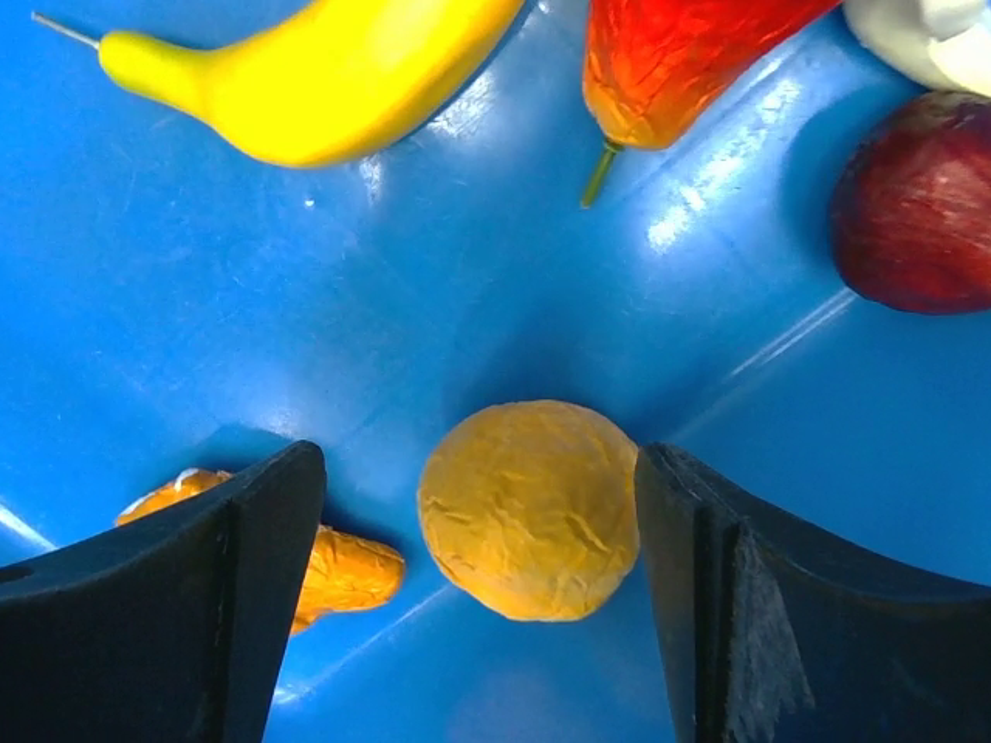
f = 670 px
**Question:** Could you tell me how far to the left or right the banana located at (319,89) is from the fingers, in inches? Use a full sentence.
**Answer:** In the left-right direction, the banana located at (319,89) is displaced from the claw by 1.2 in left.

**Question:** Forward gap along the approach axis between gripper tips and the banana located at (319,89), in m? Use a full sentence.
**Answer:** The approach depth from the fingertips to the banana located at (319,89) is about 0.050 m.

